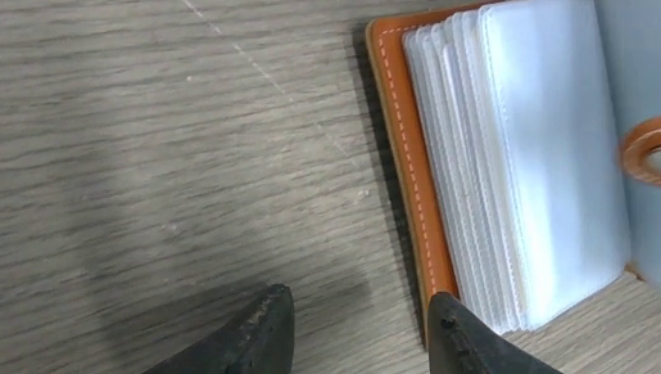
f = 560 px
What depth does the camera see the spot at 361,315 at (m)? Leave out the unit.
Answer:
0.162
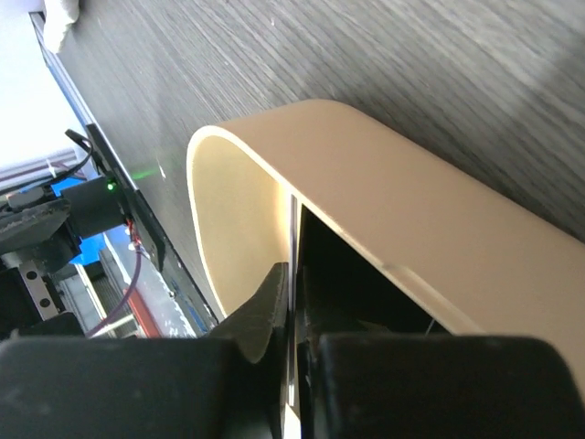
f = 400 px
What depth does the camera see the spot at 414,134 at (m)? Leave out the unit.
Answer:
0.105
